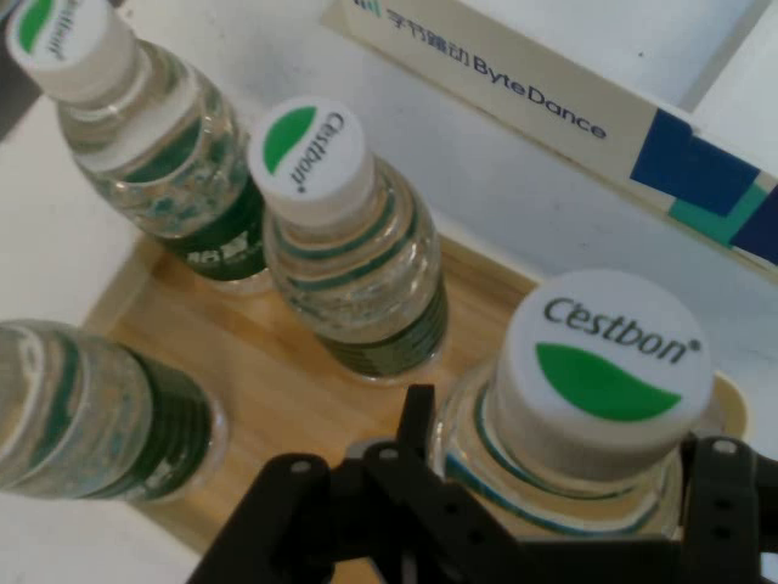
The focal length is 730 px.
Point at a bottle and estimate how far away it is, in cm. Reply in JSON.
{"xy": [154, 136], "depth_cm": 25.0}
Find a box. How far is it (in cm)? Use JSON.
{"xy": [492, 51], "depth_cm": 34.0}
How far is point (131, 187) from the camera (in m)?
0.265
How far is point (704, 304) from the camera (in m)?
0.351
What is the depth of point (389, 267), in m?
0.234
